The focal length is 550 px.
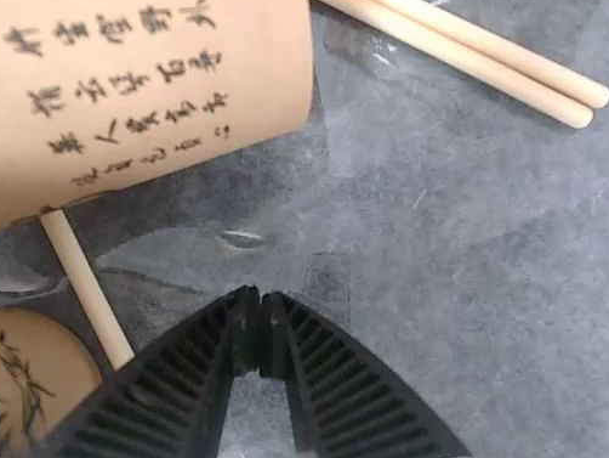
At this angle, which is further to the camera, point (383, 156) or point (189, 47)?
point (383, 156)

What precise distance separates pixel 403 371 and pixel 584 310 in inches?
1.74

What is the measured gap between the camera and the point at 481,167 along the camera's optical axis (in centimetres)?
13.6

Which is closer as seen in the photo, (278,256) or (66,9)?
(66,9)

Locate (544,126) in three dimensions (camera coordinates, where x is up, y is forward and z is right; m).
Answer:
(0.025, 0.136, 0.058)

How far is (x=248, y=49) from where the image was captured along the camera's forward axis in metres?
0.091

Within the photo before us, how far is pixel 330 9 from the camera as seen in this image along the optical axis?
0.463ft

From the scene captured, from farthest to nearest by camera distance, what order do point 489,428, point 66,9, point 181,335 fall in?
point 489,428, point 181,335, point 66,9

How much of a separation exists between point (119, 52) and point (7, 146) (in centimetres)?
2.2

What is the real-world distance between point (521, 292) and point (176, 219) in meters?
0.085

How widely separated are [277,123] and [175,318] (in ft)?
0.193

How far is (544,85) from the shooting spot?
13.5cm

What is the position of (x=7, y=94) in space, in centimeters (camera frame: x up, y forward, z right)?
(2.0, 7.9, -4.3)

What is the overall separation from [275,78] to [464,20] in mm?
66

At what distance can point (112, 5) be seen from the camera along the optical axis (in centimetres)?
8.1

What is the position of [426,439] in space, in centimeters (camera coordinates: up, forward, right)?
(-3.3, 8.9, 1.9)

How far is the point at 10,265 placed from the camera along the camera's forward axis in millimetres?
138

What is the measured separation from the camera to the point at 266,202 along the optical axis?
0.137 metres

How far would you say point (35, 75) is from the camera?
0.260 feet

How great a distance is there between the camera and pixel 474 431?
0.131 m

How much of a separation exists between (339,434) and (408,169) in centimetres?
7.0

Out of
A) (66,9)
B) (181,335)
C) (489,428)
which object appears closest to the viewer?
(66,9)

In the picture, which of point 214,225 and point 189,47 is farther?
point 214,225
